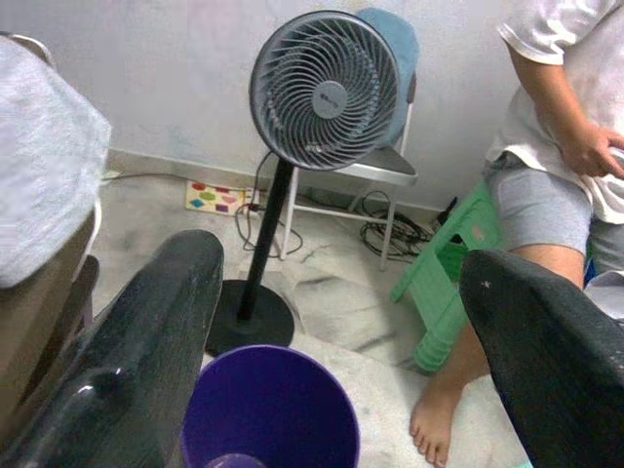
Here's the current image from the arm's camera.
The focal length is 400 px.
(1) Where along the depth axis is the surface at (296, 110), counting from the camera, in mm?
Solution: I'd say 678 mm.
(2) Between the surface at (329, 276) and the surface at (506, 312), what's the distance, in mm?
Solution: About 1287 mm.
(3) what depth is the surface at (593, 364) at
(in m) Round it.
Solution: The camera is 0.06 m from the surface at (593, 364).
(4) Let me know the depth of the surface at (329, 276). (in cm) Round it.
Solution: It's about 136 cm away.
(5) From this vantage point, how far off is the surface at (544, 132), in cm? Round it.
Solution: It's 90 cm away.
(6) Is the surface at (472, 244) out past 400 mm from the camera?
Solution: Yep.
